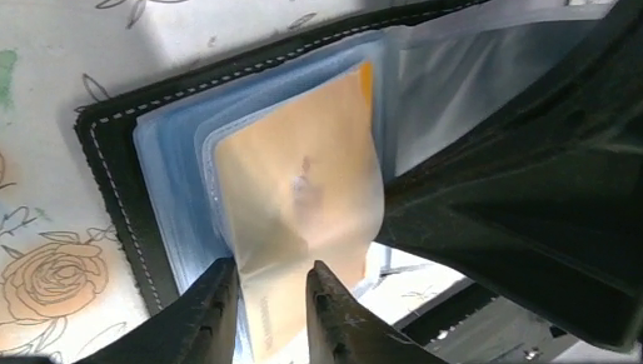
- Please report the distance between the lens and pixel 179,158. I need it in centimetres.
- Approximately 12.9 centimeters
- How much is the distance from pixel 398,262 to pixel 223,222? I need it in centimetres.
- Approximately 9.8 centimeters
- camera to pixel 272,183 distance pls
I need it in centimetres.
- Approximately 14.1 centimeters
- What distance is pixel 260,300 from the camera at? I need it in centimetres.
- Approximately 16.0 centimeters
